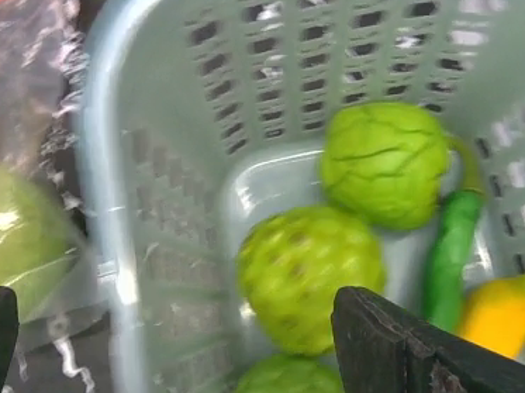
Image-space vertical direction needed to move the basket at pixel x=496, y=10 onto the bumpy green ball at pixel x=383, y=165: up or down?
A. down
B. up
=> A
Considering only width, is the bumpy green ball narrow enough to pass between fingers opened to 0.03 meters?
A. Yes
B. No
=> B
Would a person carrying the basket at pixel x=496, y=10 over to the bumpy green ball have to move it toward the right or the left side of the photo?
A. left
B. right
=> A
